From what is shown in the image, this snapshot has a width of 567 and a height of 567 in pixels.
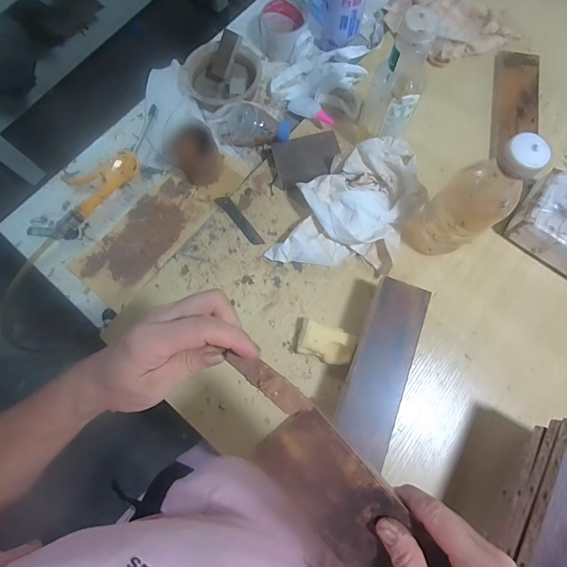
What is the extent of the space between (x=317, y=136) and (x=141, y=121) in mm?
304

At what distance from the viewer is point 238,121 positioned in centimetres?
53.9

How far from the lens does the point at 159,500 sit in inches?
15.46

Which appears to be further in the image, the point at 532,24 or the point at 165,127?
the point at 532,24

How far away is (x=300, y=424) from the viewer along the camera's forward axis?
263mm

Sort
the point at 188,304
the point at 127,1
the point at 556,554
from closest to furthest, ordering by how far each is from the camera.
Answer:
the point at 188,304
the point at 556,554
the point at 127,1

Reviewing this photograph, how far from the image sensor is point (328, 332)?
1.523 ft

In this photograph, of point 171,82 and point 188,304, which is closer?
point 188,304

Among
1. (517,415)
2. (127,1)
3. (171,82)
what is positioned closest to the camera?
(517,415)

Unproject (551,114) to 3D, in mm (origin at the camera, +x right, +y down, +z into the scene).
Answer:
(444, -281, 592)

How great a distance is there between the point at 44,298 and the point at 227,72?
1.38m

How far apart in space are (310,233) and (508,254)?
0.947 ft

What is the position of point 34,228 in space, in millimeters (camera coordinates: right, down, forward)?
(-389, -86, 548)

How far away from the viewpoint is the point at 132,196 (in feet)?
1.84

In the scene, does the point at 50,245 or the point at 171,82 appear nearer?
the point at 50,245

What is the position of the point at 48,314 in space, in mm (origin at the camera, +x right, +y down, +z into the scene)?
(-1018, 129, 1533)

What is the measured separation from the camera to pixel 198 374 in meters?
0.47

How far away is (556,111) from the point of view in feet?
1.95

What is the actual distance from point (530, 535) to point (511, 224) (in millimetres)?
371

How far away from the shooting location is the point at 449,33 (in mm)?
590

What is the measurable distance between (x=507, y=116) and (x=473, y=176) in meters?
0.27

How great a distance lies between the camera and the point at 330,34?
0.58m

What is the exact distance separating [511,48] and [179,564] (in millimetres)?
834
